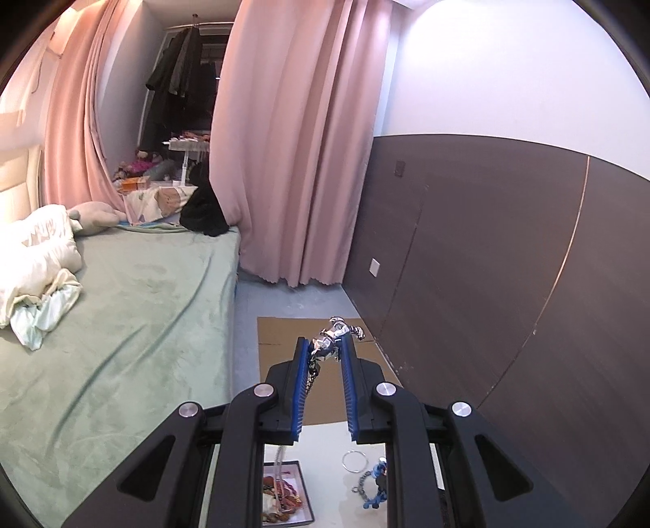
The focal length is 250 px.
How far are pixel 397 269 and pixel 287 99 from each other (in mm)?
1211

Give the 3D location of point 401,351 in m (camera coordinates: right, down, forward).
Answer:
(0.392, 0.370, 1.189)

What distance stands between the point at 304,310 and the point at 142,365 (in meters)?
1.209

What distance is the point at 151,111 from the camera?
1245 mm

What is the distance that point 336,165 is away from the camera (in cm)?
147.8

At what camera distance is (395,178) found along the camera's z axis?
1.308 meters

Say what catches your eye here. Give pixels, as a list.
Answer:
- silver figurine pendant (331, 339)

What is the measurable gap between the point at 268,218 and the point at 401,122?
1.044 m

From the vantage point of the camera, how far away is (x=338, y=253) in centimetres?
178.9

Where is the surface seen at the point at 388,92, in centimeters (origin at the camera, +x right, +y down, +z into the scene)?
(44.6, -129.1, 133.8)

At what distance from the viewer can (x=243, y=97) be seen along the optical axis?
1135 mm

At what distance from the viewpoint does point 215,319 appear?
70.1 cm

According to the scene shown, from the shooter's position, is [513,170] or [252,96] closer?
[513,170]

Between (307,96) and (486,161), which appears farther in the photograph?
(307,96)

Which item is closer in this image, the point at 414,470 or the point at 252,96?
the point at 414,470

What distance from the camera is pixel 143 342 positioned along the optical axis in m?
0.523

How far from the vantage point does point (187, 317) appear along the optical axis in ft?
2.207

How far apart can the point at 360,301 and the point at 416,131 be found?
3.698 ft
